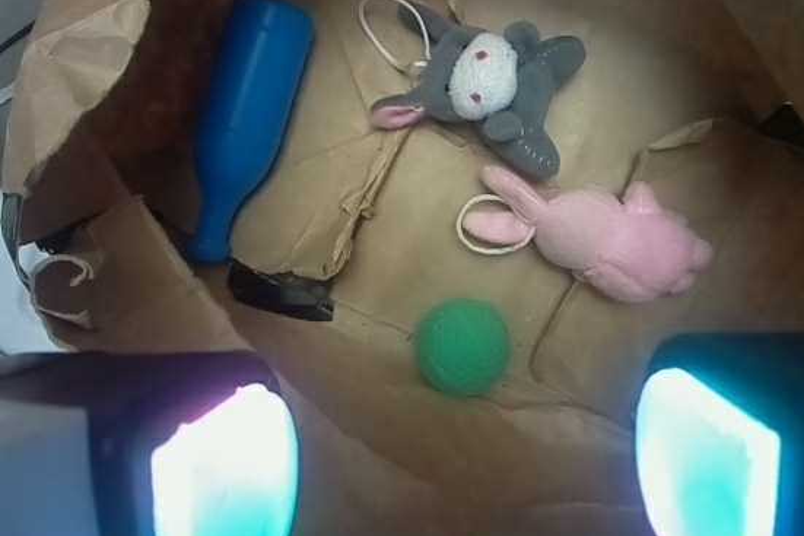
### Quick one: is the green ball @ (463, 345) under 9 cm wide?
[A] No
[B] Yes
B

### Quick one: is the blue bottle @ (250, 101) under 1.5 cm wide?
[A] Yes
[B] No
B

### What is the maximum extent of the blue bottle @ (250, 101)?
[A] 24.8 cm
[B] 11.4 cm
B

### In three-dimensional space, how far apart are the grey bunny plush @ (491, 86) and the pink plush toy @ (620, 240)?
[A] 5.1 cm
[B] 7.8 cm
B

